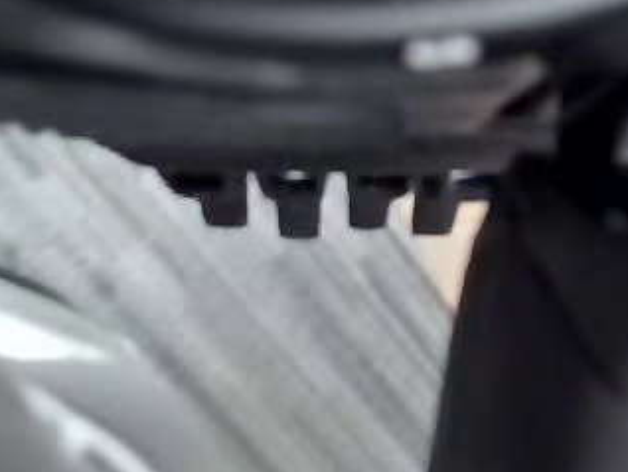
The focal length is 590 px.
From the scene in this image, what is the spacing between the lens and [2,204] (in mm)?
543

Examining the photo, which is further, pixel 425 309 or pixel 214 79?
pixel 425 309

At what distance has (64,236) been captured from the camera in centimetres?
56.0

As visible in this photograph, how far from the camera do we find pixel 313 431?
2.066ft

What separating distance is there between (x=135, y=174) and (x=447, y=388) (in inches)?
22.03

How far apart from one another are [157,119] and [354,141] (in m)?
0.021

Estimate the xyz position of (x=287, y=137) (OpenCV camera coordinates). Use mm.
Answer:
(-3, -11, 65)

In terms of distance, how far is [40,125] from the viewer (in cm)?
6.6

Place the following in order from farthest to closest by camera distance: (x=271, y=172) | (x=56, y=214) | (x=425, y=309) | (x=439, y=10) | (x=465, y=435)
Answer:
(x=425, y=309) > (x=56, y=214) > (x=271, y=172) > (x=465, y=435) > (x=439, y=10)

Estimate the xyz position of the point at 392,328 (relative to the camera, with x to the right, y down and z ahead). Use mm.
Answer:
(92, 111, 686)

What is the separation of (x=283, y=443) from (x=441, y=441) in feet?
1.902

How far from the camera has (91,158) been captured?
0.576 m

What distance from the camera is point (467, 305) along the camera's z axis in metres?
0.068

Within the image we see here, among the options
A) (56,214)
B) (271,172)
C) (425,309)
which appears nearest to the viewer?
(271,172)

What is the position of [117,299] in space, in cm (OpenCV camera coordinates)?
(-18.8, 6.2, 57.0)

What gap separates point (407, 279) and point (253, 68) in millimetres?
668

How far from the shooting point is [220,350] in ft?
1.969

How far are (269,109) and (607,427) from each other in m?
0.039

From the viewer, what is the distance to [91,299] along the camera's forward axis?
22.11 inches

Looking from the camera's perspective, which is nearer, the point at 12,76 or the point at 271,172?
the point at 12,76

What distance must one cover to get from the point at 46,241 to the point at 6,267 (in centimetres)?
3.9

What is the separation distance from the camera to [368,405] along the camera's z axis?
0.660 m
